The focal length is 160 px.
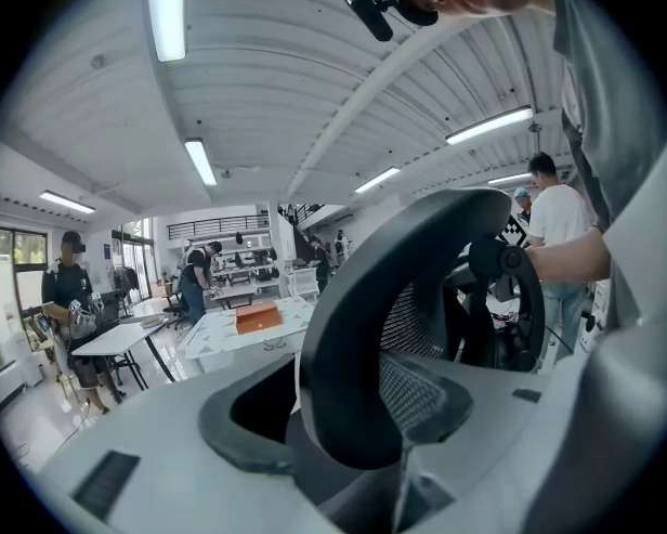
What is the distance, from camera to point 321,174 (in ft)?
10.957

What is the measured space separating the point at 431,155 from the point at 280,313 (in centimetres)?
370.6

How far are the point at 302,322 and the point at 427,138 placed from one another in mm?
3248

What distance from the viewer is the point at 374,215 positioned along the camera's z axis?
500.8 centimetres

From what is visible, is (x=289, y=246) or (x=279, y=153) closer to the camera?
(x=279, y=153)

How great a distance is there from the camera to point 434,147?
234.3 cm

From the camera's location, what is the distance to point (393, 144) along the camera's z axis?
92.53 inches

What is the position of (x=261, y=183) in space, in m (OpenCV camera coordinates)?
(-1.643, -1.912, 3.327)

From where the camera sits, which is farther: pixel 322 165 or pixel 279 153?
pixel 322 165

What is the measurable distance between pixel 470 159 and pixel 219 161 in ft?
16.199

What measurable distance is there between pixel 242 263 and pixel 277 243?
1039 mm

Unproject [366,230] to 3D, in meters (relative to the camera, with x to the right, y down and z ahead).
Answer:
(1.077, -1.205, 5.201)

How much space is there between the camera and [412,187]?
4.444 metres

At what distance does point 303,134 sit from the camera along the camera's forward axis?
1994mm

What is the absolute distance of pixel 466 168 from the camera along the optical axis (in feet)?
9.738

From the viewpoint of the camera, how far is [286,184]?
142.83 inches

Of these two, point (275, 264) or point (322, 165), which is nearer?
point (322, 165)

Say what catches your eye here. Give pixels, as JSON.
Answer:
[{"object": "backrest", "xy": [358, 357]}]
